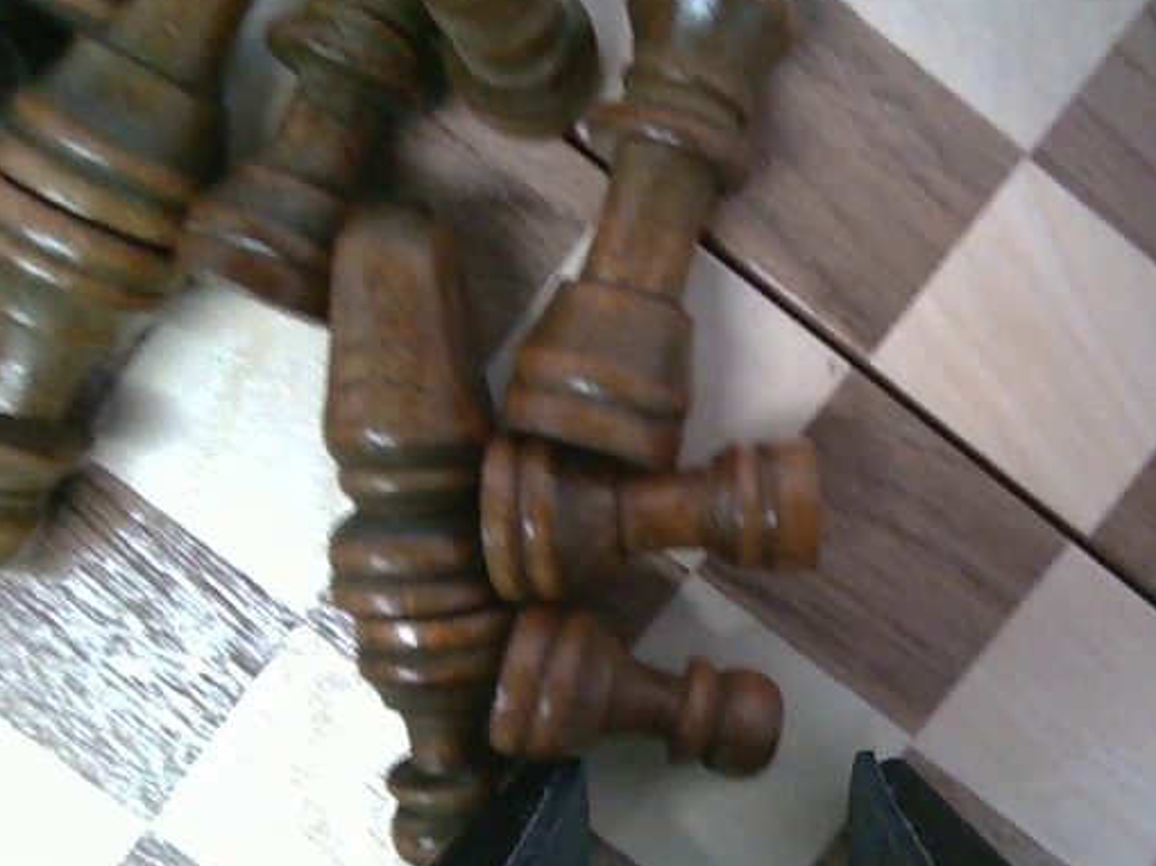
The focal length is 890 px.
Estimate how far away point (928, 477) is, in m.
0.10
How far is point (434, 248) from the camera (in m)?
0.08
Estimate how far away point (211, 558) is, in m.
0.10
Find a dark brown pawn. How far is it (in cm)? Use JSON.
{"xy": [563, 515], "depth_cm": 8.0}
